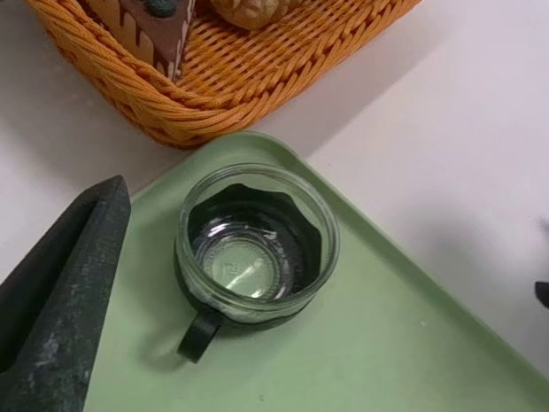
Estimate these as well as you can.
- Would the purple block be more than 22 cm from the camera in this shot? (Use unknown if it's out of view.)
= unknown
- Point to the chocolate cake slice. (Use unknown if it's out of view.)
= (143, 1)
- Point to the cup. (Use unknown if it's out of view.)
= (251, 249)
